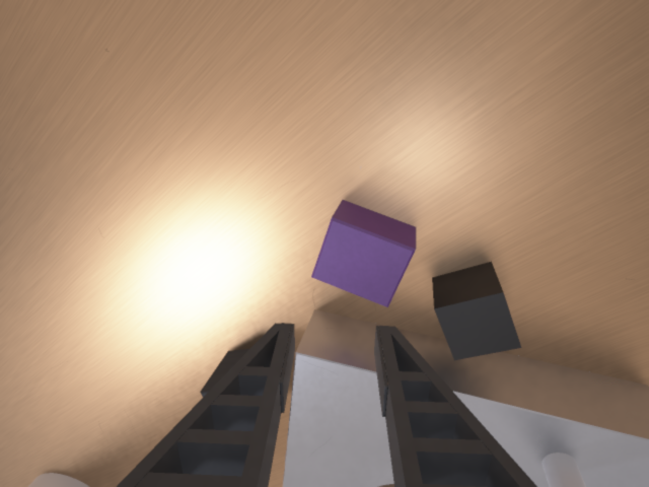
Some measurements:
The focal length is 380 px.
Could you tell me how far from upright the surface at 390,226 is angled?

0 deg

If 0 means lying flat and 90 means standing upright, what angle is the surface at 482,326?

0 deg

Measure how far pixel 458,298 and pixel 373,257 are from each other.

4 cm

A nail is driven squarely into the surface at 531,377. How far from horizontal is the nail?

0 deg

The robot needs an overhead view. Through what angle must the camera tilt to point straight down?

27 deg

